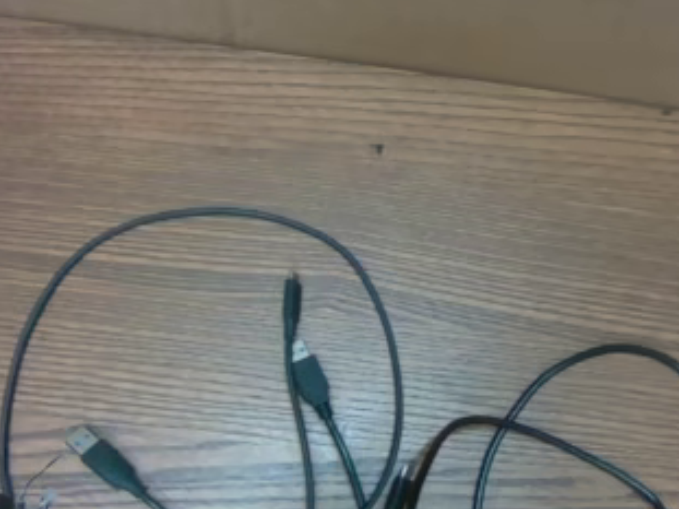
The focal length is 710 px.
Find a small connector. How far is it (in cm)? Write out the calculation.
Position in the image: (103, 457)
Edges: (69, 430), (145, 493)
Apparent size = √((145 - 69)² + (493 - 430)²) = 99 px
Real size ≈ 5.4 cm
Depth = focal length · real size / apparent size = 710 · 5.4 / 99 = 38.7 cm
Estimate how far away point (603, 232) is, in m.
0.453
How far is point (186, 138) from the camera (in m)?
0.451
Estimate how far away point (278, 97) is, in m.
0.467
